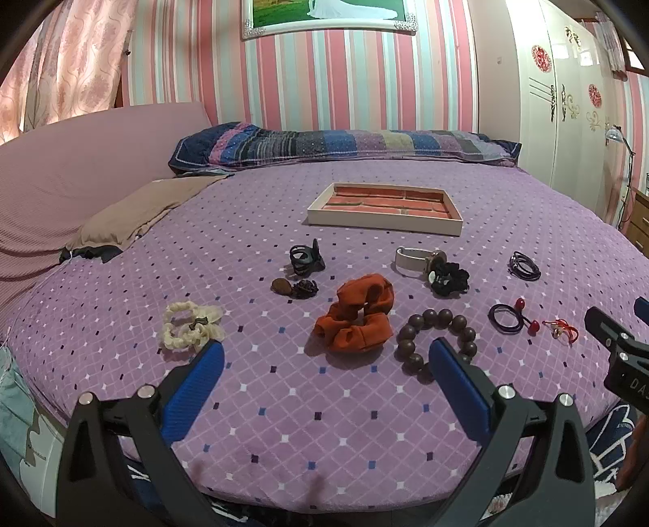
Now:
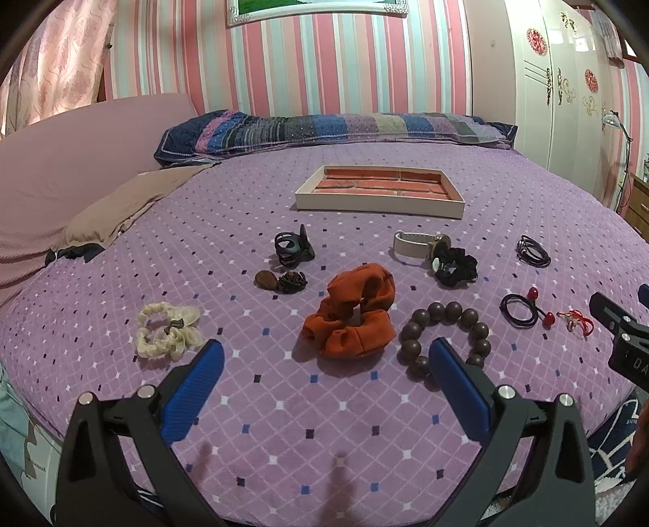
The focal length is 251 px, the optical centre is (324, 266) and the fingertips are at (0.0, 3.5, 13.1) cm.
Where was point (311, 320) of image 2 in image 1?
[322, 319]
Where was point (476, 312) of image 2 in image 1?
[465, 318]
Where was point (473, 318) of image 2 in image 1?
[462, 323]
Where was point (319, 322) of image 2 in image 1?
[329, 321]
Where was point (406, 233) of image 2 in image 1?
[407, 249]
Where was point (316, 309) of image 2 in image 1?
[326, 311]
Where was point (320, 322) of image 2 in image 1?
[330, 321]
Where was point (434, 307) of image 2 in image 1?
[428, 313]
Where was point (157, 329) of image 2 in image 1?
[181, 325]
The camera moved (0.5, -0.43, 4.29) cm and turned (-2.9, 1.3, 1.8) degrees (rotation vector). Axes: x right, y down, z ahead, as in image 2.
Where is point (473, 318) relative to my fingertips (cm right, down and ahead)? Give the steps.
In image 1: (462, 323)
Lens distortion: too large to triangulate
Depth by eye: about 22.0 cm
Right of the camera: about 15.2 cm
Down from the camera: about 5.3 cm
Offset = (right, down, depth) - fingertips = (15.2, 5.3, 22.0) - (0.0, 3.5, 13.1) = (15.2, 1.8, 8.9) cm
Between the fingers? no
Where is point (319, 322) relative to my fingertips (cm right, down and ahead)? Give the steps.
In image 1: (329, 321)
Lens distortion: small
Without the rotation = (329, 321) rotated by (2.9, -1.3, -1.8) degrees = (325, 308)
Parallax in y = 308 - 322 = -14 px
Pixels from centre = 308 - 266 = 42 px
Depth = (focal length * move down - pixels from centre * move ahead) / parallax = (251 * (-0.43) - 42 * 4.29) / (-14) = (-107.93 - 180.18) / (-14) = -288.11 / (-14) = 20.6 cm
Right of the camera = (x - centre x) * depth / focal length = (319 - 324) * 20.6 / 251 = -0.4 cm
Down from the camera = (y - centre y) * depth / focal length = (322 - 266) * 20.6 / 251 = 4.6 cm
Offset = (right, down, depth) - fingertips = (-0.4, 4.6, 20.6) - (0.0, 3.5, 13.1) = (-0.4, 1.1, 7.5) cm
Between the fingers? no
